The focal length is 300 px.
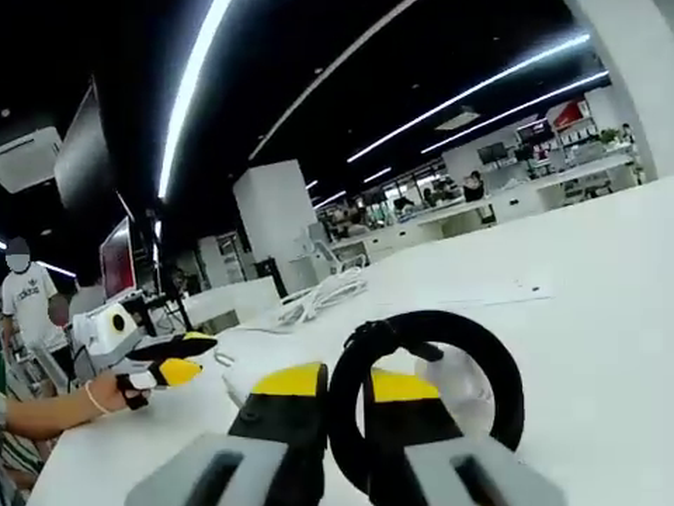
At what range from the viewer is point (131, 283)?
2.551 ft

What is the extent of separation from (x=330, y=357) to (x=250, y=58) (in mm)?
2985

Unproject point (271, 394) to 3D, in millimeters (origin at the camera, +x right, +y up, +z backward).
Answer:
(-22, -48, -91)

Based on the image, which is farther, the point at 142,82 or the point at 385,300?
the point at 142,82

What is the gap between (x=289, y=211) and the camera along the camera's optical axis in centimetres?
471.4

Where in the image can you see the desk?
[657, 325]

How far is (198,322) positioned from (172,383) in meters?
1.92

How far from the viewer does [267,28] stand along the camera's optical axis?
204.0 cm

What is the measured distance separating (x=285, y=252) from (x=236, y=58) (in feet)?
9.51

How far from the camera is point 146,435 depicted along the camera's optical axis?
0.26 m

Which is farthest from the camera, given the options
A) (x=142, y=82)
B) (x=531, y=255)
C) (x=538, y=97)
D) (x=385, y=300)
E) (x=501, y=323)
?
(x=538, y=97)

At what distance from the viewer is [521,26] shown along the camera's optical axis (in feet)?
7.62

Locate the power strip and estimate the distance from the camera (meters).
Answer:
(320,297), 0.603 meters

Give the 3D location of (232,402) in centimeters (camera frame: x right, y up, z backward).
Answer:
(-12.7, -18.1, -31.1)

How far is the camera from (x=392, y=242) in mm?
3016

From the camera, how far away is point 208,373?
0.44 m

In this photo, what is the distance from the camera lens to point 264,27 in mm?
2017

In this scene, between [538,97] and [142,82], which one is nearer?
[142,82]

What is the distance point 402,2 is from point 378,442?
3081mm
